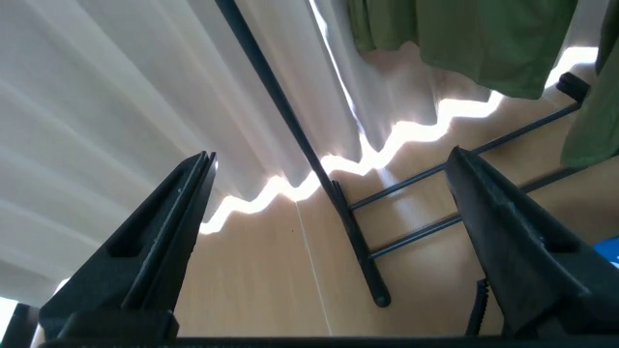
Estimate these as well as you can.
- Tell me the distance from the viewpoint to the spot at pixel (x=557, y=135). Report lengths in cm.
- The camera is 82.0 cm from the spot at pixel (x=557, y=135).
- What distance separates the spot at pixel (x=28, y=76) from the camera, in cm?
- It's 62.5 cm away.
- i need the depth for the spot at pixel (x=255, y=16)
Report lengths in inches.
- The spot at pixel (x=255, y=16) sits about 26.1 in away.
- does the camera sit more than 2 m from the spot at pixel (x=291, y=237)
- Nope
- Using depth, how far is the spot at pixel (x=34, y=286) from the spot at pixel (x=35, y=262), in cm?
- That's roughly 13.3 cm.
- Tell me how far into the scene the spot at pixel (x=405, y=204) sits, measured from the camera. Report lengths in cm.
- About 88.5 cm from the camera.
